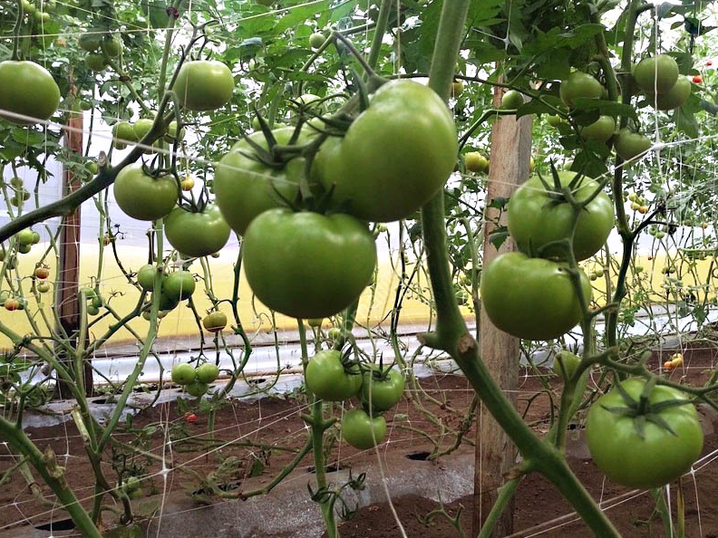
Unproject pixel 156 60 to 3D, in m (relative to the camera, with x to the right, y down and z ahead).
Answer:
(-0.60, -0.62, 1.79)

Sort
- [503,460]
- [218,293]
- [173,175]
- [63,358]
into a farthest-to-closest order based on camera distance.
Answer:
[218,293], [63,358], [503,460], [173,175]

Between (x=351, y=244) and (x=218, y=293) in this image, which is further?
(x=218, y=293)

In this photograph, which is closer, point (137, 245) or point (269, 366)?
point (137, 245)

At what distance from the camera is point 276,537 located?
5.20ft

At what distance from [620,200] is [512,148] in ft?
2.06

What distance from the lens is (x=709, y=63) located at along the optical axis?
1707 mm

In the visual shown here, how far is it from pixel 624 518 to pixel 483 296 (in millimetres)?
1501

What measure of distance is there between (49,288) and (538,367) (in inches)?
108

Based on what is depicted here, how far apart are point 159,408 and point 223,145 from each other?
130 centimetres

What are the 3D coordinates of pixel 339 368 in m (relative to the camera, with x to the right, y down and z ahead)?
(-0.03, 0.17, 1.04)

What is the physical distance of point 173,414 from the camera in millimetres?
2741

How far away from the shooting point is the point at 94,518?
4.25 feet

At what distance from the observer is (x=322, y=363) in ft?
3.42

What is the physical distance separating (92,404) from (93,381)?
0.56 metres

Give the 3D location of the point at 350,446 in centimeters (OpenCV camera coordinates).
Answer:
(-3, 68, 229)

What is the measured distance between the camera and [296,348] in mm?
4058

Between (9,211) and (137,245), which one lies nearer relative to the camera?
(9,211)

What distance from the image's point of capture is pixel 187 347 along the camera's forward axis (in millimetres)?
3549

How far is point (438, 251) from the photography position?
41 cm

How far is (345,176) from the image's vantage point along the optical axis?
33cm

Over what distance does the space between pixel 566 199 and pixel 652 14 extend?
0.75m

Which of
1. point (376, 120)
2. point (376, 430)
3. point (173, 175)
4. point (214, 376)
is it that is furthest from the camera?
point (214, 376)
